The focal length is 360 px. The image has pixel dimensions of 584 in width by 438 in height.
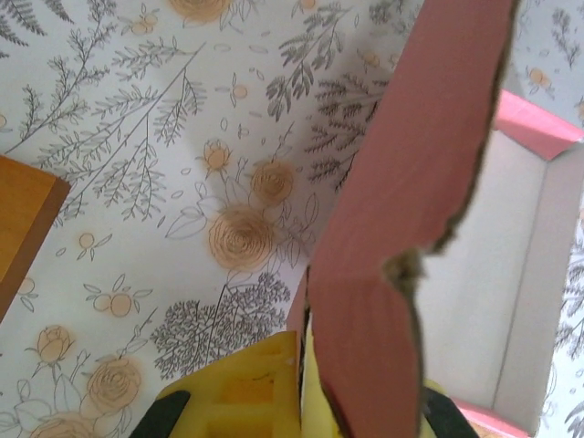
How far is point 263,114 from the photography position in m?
0.237

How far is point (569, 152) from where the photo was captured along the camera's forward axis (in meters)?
0.243

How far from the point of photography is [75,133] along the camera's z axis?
0.701ft

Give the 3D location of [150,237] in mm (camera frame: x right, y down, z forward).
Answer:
(-86, 11, 211)

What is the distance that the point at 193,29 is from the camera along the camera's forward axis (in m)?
0.239

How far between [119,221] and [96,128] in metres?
0.060

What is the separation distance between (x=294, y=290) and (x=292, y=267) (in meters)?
0.014

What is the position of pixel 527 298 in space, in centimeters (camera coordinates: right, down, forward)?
(15.0, 5.1, 22.6)

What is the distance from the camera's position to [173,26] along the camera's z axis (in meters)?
0.237

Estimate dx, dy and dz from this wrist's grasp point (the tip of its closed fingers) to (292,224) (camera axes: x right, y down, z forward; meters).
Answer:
(-0.004, -0.031, 0.134)

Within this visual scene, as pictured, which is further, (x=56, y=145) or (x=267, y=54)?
(x=267, y=54)

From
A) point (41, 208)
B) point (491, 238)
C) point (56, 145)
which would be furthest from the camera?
point (491, 238)

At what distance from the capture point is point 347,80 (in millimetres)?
252

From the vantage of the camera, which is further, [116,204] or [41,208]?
[116,204]

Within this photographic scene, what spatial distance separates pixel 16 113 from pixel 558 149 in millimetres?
353

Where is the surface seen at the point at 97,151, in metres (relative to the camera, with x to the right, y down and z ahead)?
(-0.120, -0.042, 0.214)

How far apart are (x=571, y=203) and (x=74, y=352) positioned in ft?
1.038

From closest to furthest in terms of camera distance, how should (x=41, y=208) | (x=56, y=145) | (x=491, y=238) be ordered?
(x=41, y=208)
(x=56, y=145)
(x=491, y=238)

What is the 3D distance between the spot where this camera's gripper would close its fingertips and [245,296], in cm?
12.6

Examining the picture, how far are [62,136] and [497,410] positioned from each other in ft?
1.008

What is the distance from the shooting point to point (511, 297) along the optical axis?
0.751 ft

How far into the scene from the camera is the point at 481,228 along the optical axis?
234 millimetres

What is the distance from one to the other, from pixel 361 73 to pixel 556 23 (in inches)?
7.33

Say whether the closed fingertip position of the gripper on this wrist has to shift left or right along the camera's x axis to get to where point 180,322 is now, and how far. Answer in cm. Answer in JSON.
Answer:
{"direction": "left", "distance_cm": 6.9}

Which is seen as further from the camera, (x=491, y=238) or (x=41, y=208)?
(x=491, y=238)

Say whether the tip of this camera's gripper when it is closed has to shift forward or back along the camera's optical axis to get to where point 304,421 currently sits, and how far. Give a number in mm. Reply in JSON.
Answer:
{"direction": "back", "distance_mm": 38}

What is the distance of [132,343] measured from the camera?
0.200 m
